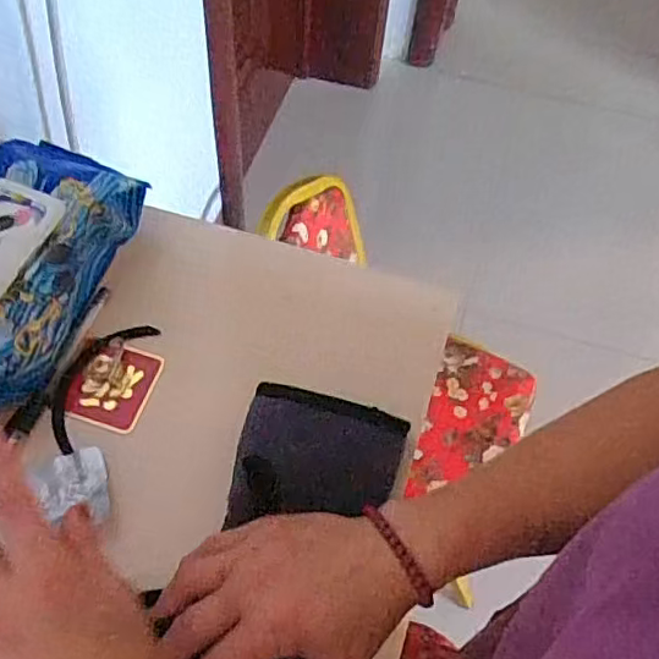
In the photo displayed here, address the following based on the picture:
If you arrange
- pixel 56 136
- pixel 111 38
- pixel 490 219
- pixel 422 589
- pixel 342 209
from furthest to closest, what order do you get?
pixel 490 219
pixel 342 209
pixel 111 38
pixel 56 136
pixel 422 589

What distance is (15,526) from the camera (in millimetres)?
265

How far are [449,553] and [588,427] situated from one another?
107mm

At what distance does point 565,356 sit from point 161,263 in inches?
52.73

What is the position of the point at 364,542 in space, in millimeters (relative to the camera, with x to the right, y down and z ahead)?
(17, 106, 334)

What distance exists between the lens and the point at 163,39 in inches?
33.10

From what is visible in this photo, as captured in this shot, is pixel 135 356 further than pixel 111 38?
No

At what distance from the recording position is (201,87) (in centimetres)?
89.4

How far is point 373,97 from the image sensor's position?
1.99m

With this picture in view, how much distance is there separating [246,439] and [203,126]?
0.65 metres

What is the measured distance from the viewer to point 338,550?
0.33 m

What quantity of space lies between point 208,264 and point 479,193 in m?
1.62

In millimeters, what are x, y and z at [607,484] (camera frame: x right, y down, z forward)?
(134, 77, 340)

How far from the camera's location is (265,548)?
1.075 feet

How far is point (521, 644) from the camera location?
0.950 ft

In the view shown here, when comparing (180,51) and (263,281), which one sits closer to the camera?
(263,281)

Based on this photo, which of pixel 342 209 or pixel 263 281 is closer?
pixel 263 281

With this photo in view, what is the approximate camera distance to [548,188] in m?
1.91

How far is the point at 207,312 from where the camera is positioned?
1.537 feet

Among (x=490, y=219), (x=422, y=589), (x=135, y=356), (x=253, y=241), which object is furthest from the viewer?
(x=490, y=219)

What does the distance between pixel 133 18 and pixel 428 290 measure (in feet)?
1.78

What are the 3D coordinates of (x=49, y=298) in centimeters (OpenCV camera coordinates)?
(-16.8, -1.8, 40.4)

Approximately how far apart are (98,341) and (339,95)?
1693 mm
